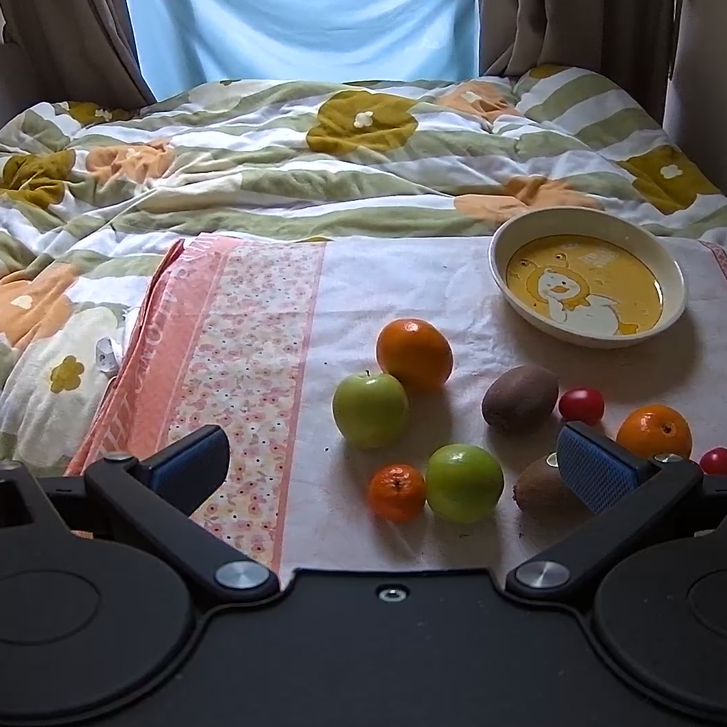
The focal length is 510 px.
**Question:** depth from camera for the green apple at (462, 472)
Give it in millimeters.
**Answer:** 302 mm

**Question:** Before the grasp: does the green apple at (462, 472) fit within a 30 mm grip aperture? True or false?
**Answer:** false

